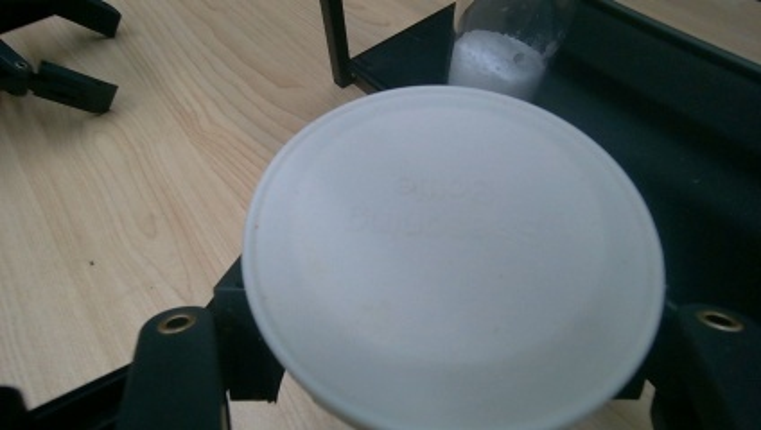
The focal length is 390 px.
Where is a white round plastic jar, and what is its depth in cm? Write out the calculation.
Location: (453, 251)
Edge pixels: (243, 258), (663, 258)
Size in pixels = 663 - 243 = 420 px
Actual size ~ 7.5 cm
Depth = focal length * actual size / size in pixels = 390 * 7.5 / 420 = 7.0 cm
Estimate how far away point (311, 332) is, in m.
0.063
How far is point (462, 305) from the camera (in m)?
0.066
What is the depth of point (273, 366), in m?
0.075
